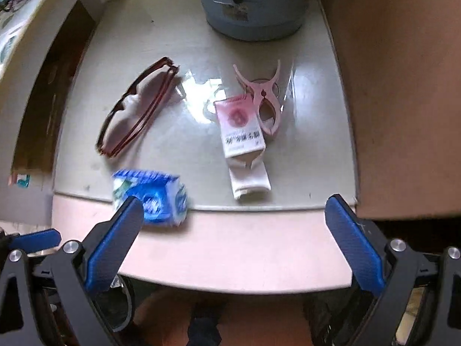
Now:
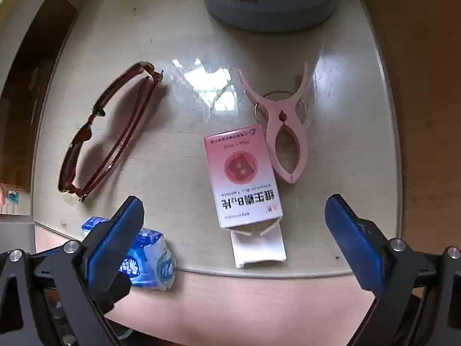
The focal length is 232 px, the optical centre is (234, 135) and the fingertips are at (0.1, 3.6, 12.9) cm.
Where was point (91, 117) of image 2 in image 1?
[124, 95]
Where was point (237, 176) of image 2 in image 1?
[235, 123]
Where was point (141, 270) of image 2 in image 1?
[161, 207]
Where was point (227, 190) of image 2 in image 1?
[229, 132]
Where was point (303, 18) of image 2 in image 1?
[278, 30]
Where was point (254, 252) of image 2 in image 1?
[247, 185]
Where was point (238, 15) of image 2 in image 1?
[233, 29]
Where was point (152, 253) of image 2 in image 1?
[171, 189]
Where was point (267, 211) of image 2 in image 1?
[255, 144]
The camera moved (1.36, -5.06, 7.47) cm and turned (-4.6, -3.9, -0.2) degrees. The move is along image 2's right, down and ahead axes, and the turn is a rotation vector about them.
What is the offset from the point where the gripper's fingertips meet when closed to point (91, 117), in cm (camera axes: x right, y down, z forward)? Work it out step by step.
In image 1: (124, 95)
Lens distortion: too large to triangulate
Estimated depth ≈ 17.0 cm
Right of the camera ≈ -12.2 cm
Down from the camera ≈ -1.5 cm
Offset = (right, down, depth) - fingertips = (-12.2, -1.5, 17.0) - (0.1, 3.6, 12.9) = (-12.3, -5.1, 4.1) cm
Would the fingertips close on that exact spot? no
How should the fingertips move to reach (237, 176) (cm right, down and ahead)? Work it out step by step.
In image 1: (235, 123)
Lens distortion: small
With the camera's turn undone = (235, 123) rotated by (4.6, 3.9, 0.2) degrees = (251, 104)
Shift in y = 104 - 176 = -72 px
Pixels from centre = 104 - 135 = -31 px
Depth = (focal length × move down - pixels from centre × move ahead) / shift = (232 × (-5.06) - (-31) × 7.47) / (-72) = (-1173.92 - (-231.57)) / (-72) = -942.35 / (-72) = 13.1 cm
Right of the camera = (x - centre x) × depth / focal length = (237 - 234) × 13.1 / 232 = 0.2 cm
Down from the camera = (y - centre y) × depth / focal length = (176 - 135) × 13.1 / 232 = 2.3 cm
Offset = (right, down, depth) - fingertips = (0.2, 2.3, 13.1) - (0.1, 3.6, 12.9) = (0.1, -1.3, 0.2) cm
Would the fingertips close on that exact spot? maybe
